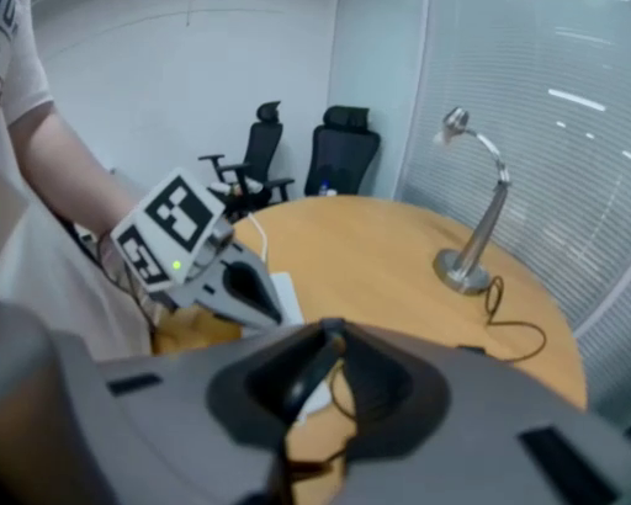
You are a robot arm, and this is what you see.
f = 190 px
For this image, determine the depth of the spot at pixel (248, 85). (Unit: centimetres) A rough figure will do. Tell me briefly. It's roughly 128 cm from the lens.
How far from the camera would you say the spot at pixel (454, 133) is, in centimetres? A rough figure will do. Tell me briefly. The camera is 32 cm from the spot at pixel (454, 133).
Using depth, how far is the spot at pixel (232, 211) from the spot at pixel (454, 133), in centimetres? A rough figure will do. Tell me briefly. Estimated: 145 cm.
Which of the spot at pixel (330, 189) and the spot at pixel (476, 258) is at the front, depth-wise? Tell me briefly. It's the spot at pixel (476, 258).
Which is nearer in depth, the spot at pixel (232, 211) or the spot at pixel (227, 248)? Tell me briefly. It's the spot at pixel (227, 248).
